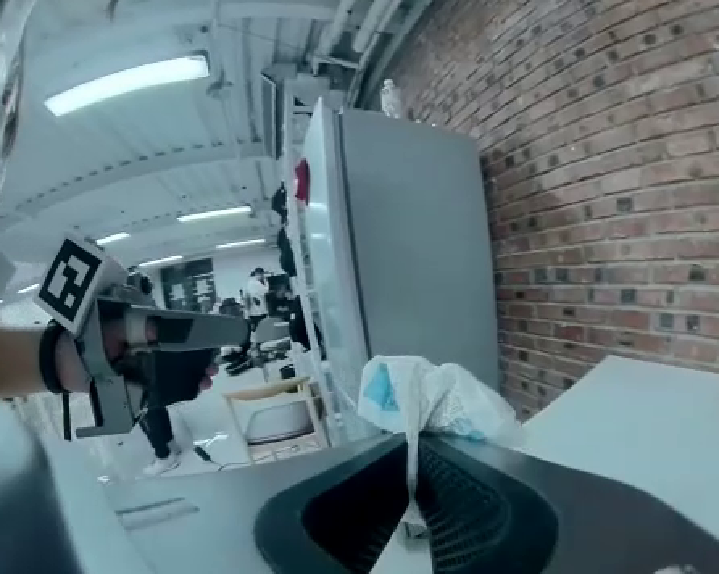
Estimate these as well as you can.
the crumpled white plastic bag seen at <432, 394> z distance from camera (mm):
96
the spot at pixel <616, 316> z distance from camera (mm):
410
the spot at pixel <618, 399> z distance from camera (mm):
265
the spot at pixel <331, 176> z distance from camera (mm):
608
